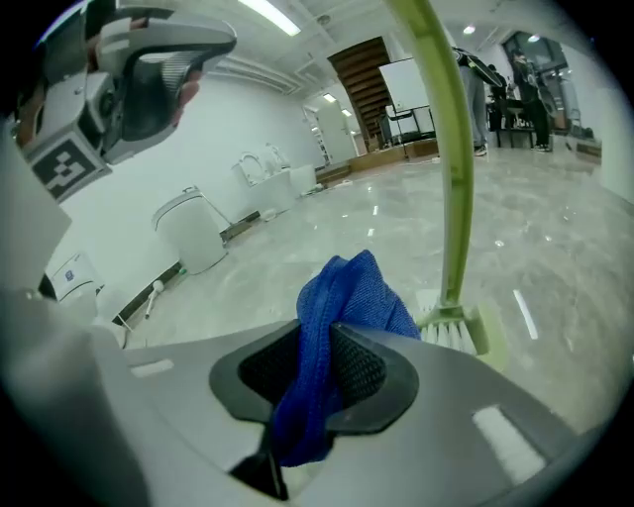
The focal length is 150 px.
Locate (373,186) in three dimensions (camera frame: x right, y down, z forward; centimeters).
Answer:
(43.5, -46.7, 106.3)

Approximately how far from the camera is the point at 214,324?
1.176 ft

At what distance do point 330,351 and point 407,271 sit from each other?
0.269 metres

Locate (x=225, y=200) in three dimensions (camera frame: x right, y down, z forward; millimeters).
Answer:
(-1168, -596, 1683)

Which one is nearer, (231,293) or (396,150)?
(231,293)

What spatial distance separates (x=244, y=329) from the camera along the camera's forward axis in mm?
311

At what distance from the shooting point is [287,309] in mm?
324

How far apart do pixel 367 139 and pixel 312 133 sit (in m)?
1.614

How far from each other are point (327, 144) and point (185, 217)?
4.979m

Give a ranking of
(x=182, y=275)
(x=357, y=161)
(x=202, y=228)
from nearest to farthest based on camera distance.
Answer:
1. (x=202, y=228)
2. (x=182, y=275)
3. (x=357, y=161)

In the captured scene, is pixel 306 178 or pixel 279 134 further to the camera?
pixel 279 134

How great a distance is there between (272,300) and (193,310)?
398mm

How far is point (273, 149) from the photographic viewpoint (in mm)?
2042

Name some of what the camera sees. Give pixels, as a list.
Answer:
- blue cloth (349, 298)

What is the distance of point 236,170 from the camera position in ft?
4.694

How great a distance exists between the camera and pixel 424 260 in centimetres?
28.7

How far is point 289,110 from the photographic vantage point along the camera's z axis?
110.78 inches

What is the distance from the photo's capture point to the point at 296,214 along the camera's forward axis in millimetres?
1165
